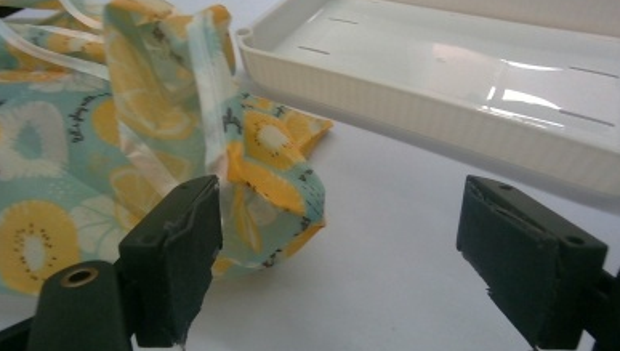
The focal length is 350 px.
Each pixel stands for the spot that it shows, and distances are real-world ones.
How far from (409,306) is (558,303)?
0.131 m

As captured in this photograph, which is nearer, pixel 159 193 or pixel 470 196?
pixel 470 196

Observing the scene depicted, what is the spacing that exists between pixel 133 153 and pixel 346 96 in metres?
0.170

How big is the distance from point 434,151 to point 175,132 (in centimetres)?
18.4

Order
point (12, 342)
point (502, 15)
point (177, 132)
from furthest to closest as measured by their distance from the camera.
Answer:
1. point (502, 15)
2. point (177, 132)
3. point (12, 342)

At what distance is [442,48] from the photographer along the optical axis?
330mm

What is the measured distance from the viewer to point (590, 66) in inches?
11.68

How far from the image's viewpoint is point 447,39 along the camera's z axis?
13.37 inches

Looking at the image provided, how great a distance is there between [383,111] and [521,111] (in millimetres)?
110

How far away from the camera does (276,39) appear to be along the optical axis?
0.343 m

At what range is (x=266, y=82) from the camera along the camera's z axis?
30.7 centimetres

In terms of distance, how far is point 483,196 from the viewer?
8.8cm

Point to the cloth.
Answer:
(276,178)

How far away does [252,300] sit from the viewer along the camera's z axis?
19.7 centimetres

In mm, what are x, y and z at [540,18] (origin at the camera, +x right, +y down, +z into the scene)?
(223, -152, 335)

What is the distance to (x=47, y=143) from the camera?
17.0 centimetres

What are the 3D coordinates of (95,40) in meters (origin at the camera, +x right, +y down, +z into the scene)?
(-0.127, -0.080, 0.206)

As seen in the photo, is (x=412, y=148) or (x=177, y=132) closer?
(x=177, y=132)
